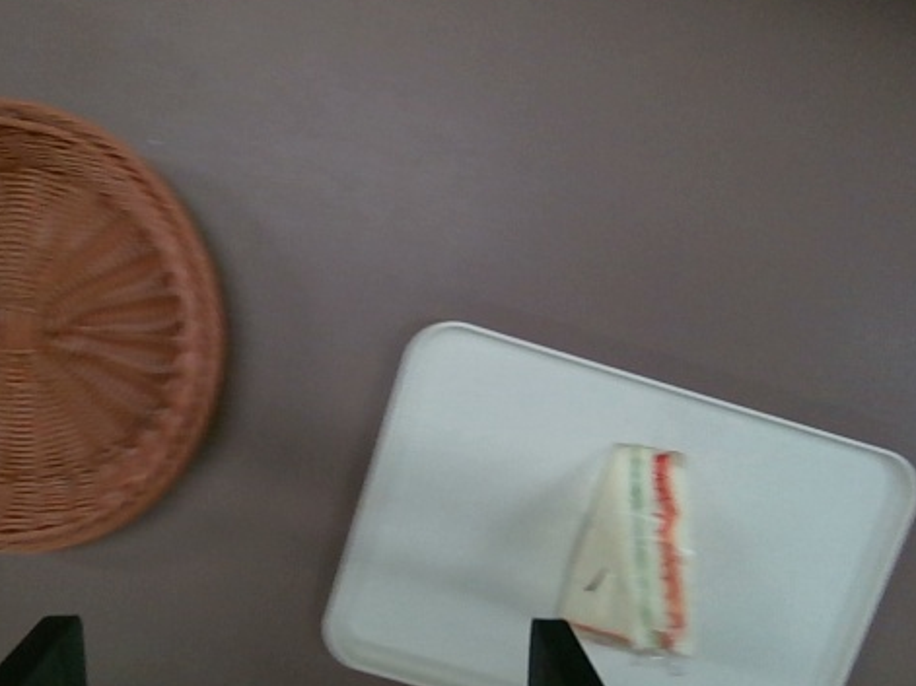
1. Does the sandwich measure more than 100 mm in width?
No.
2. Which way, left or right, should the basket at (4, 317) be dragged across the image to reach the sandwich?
right
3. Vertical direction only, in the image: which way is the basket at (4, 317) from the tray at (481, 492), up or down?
up
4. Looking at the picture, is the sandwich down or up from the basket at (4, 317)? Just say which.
down
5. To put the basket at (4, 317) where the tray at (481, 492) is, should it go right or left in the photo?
right
